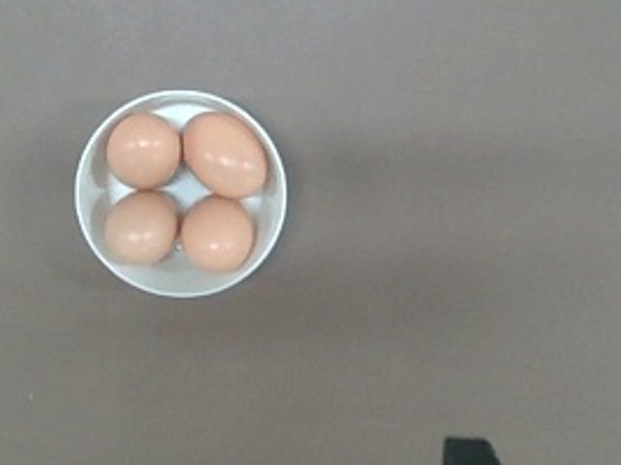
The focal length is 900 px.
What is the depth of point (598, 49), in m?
0.544
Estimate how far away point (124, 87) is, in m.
0.547
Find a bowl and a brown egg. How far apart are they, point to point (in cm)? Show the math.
Bowl: pixel (175, 277), depth ≈ 52.1 cm
Brown egg: pixel (222, 149), depth ≈ 50.7 cm
Difference across the image ≈ 7.9 cm
Depth difference = 52.1 - 50.7 = 1.4 cm
Straight-line distance = sqrt(difference across the image^2 + depth difference^2) = sqrt(7.9^2 + 1.4^2) = 8.0 cm
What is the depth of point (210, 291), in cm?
51.6
